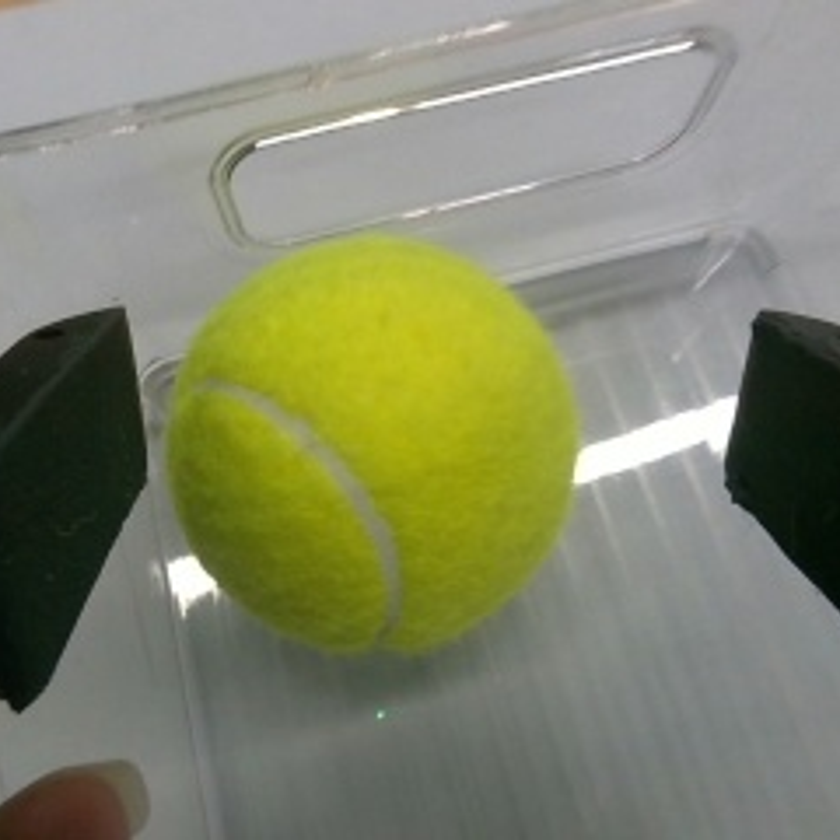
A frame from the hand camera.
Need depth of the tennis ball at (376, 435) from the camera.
~9.7 cm
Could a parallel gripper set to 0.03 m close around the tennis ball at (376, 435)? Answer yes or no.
no
